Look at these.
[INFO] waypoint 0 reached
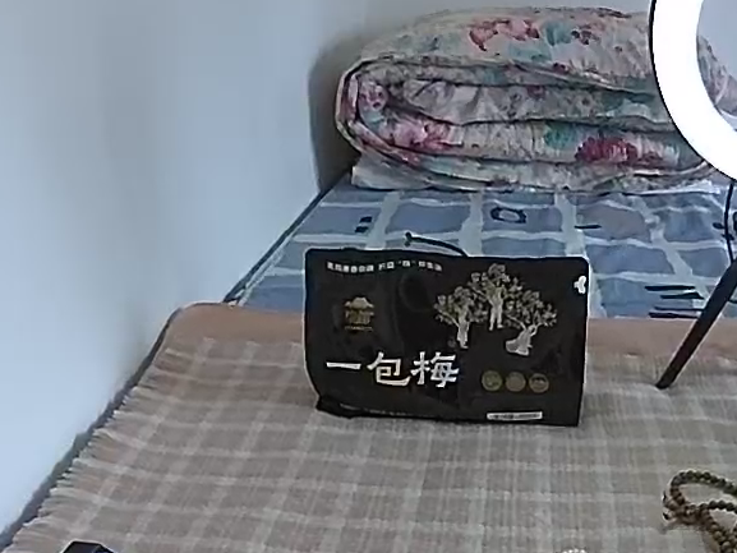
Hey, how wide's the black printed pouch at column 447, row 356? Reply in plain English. That'd be about 14.3 centimetres.
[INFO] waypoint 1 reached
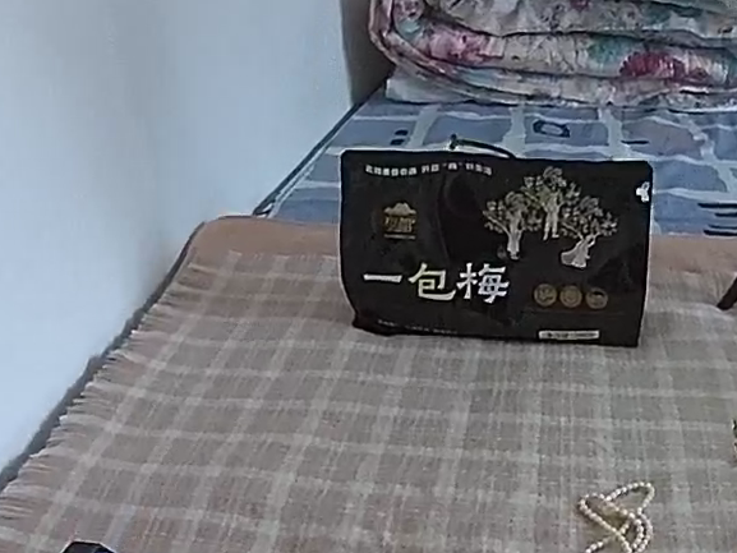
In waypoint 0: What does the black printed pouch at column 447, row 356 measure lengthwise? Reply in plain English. 23.6 centimetres or so.
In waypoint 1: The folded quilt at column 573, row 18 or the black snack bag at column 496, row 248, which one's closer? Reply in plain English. Going with the black snack bag.
